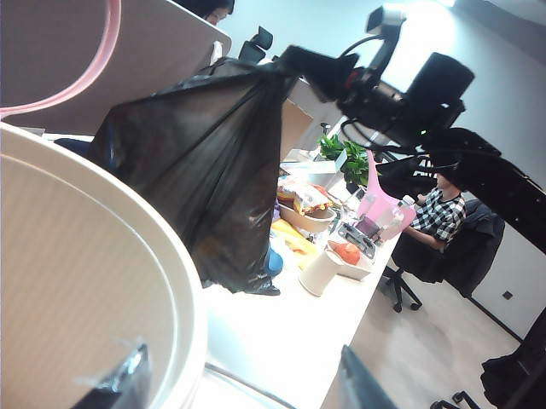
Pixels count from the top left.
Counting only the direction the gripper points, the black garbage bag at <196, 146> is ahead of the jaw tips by 15.0 inches.
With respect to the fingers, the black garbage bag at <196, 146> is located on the left.
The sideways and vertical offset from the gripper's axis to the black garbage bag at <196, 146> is 3.8 inches to the left and 3.4 inches down.
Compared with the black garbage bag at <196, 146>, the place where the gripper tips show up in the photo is lower.
